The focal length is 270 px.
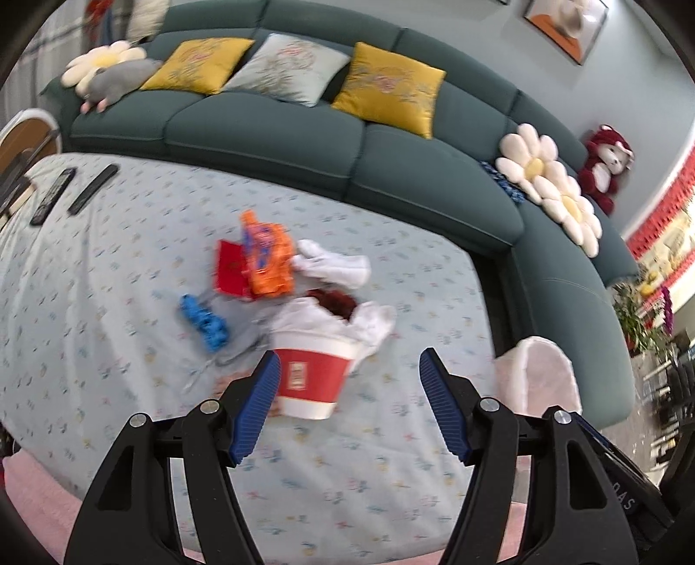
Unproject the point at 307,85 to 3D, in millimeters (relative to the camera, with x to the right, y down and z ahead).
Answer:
(-161, -776, 842)

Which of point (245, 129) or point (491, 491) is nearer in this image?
point (491, 491)

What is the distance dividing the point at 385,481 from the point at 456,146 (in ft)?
4.441

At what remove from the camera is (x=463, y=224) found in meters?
0.876

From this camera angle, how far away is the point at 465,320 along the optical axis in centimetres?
41.6

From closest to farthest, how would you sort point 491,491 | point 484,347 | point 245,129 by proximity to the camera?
point 491,491 < point 484,347 < point 245,129

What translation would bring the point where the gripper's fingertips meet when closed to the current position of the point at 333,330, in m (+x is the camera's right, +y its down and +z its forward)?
(-0.015, 0.015, 0.143)

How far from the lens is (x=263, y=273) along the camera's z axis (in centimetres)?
33.1

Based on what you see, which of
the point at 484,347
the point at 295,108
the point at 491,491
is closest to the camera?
the point at 491,491

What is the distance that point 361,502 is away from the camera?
21.7 centimetres

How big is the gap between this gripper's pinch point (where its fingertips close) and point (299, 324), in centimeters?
15.2

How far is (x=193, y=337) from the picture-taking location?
0.272m

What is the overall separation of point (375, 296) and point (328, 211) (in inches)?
7.42

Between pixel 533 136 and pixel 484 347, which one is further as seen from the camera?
pixel 533 136

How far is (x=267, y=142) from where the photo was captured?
29.12 inches

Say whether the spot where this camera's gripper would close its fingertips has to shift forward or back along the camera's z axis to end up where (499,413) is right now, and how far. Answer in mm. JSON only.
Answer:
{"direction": "back", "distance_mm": 62}

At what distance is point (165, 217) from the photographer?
35.3cm

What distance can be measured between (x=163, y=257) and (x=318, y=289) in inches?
9.12

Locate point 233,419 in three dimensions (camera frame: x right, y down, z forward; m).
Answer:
(-0.037, 0.044, 0.072)

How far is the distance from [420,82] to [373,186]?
62.4cm

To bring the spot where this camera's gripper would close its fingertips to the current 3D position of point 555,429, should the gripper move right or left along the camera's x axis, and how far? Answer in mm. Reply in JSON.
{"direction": "right", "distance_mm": 70}

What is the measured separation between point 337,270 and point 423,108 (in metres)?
0.993

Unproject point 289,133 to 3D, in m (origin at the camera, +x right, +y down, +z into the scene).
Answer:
(-0.190, -0.479, 0.754)

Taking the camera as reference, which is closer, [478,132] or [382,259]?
[382,259]

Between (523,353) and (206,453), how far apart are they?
45.4 centimetres

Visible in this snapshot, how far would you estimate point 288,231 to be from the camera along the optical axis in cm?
41.6

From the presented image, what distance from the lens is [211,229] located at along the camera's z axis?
370 millimetres
